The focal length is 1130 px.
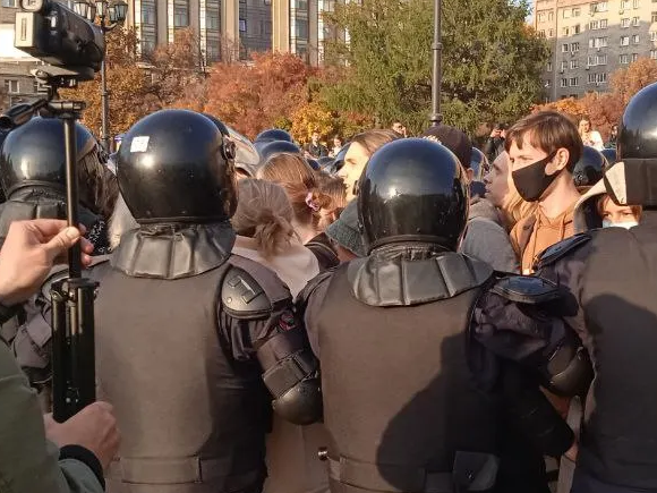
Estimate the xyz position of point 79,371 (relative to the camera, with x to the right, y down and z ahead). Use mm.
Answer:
(-580, 293, 2668)

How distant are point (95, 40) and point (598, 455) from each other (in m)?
1.89

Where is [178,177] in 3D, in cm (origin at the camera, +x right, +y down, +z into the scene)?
(-49, -22, 372)

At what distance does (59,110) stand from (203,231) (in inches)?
38.6

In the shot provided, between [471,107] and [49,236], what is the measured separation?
123 feet

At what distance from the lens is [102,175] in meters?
5.70

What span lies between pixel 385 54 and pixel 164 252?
37.4 metres

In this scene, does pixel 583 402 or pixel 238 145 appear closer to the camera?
pixel 583 402

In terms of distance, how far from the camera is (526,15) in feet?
132

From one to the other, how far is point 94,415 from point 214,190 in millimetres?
1674

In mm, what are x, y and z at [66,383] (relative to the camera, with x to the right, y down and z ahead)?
(-634, 333, 2766)

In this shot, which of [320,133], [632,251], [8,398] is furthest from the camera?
[320,133]

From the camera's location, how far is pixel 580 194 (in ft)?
16.4

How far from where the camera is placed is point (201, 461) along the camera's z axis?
3.57 metres

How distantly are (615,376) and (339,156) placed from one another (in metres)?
5.07

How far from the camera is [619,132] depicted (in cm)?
362

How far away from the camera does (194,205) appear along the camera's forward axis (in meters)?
3.72

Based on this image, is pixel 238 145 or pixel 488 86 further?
pixel 488 86

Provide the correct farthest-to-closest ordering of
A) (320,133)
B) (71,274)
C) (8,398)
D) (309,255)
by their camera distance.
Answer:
(320,133) > (309,255) > (71,274) > (8,398)

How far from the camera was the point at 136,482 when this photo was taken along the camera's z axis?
360cm

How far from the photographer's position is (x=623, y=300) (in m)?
3.30

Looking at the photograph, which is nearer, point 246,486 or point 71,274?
point 71,274

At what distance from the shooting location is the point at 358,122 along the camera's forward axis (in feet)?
128
